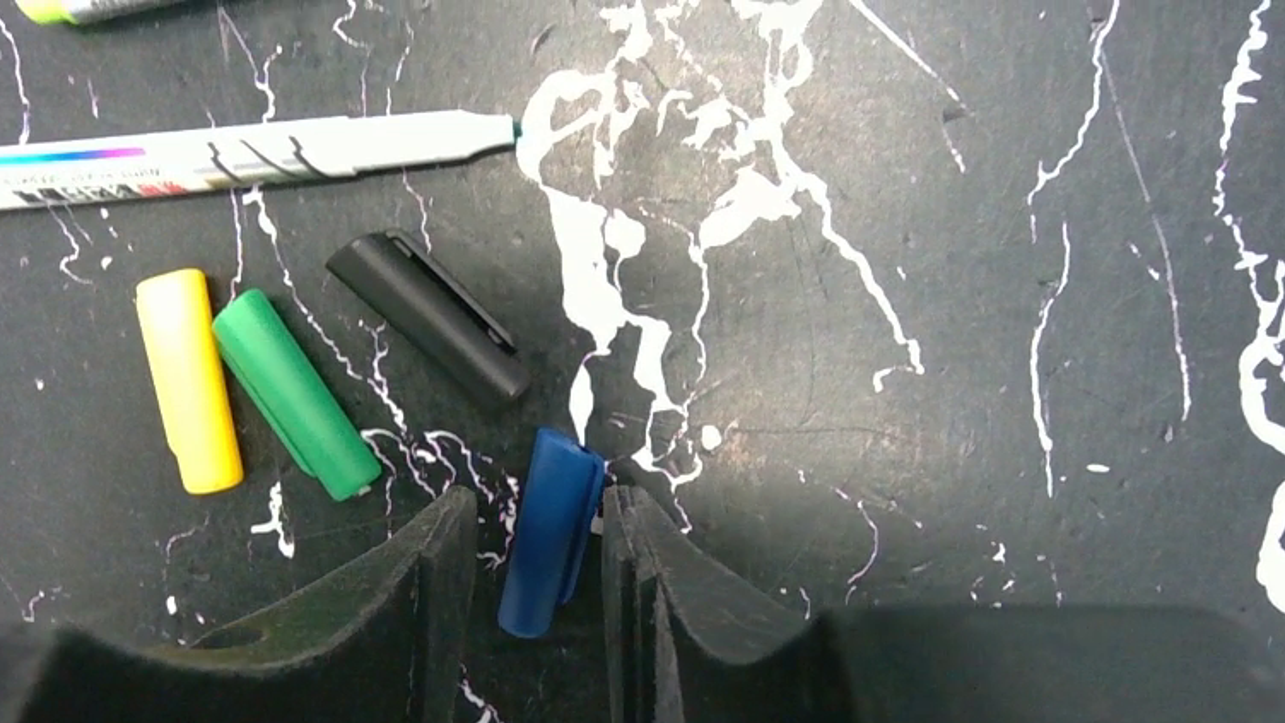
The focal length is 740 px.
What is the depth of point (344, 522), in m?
0.153
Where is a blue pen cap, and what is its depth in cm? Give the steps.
Position in the image: (564, 470)
Opposite edges: (516, 528), (584, 544)
Span in the image = sqrt((584 - 516)^2 + (544 - 528)^2) = 70 px
Physical span ≈ 1.4 cm
Distance = focal length * physical span / span in the image = 740 * 1.4 / 70 = 14.8 cm
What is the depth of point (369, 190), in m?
0.139
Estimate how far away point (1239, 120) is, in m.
0.135
